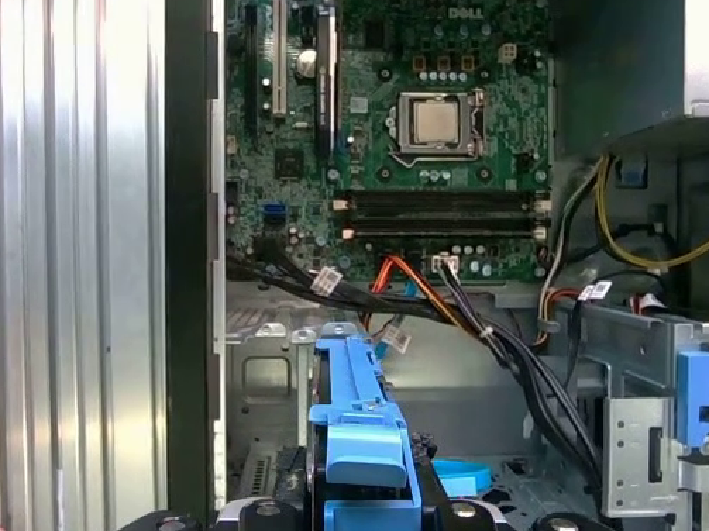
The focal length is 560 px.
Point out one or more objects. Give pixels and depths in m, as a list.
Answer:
- slatted table (55, 192): 0.412 m

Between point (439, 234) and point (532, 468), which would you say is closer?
point (439, 234)

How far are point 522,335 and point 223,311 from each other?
0.26 m

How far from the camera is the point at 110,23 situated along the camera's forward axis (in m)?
0.41

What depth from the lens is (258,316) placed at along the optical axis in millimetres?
362

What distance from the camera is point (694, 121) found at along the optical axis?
299mm

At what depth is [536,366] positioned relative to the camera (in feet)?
1.20

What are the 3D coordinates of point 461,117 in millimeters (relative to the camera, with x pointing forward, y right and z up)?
(415, 79, 110)

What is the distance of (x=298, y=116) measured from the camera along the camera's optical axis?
0.41 metres

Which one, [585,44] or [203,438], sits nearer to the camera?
[203,438]

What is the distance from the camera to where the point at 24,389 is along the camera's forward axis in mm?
417

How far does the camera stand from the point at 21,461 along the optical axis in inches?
16.50

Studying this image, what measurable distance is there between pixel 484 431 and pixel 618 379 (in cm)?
13.9

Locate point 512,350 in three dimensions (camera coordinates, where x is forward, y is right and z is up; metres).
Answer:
(0.370, 0.102, -0.055)

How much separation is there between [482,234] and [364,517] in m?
0.33

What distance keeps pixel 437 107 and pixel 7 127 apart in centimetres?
32.7

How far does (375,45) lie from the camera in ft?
1.35

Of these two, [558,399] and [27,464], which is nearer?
[558,399]
